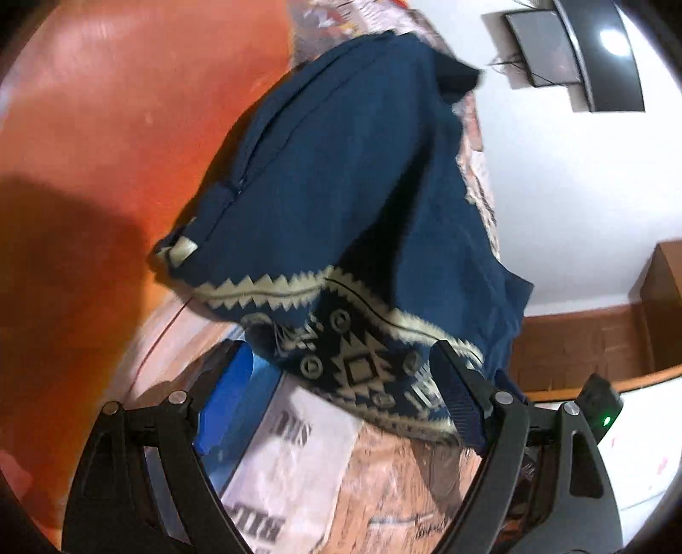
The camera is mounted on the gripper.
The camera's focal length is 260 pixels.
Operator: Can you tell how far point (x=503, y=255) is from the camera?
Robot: 1.67 m
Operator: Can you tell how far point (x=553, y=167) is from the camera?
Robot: 1.02 m
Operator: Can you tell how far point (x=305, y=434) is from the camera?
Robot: 0.12 m
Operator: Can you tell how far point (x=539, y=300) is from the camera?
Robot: 1.83 m
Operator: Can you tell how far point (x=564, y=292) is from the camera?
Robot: 1.63 m
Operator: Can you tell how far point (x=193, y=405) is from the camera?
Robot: 0.06 m
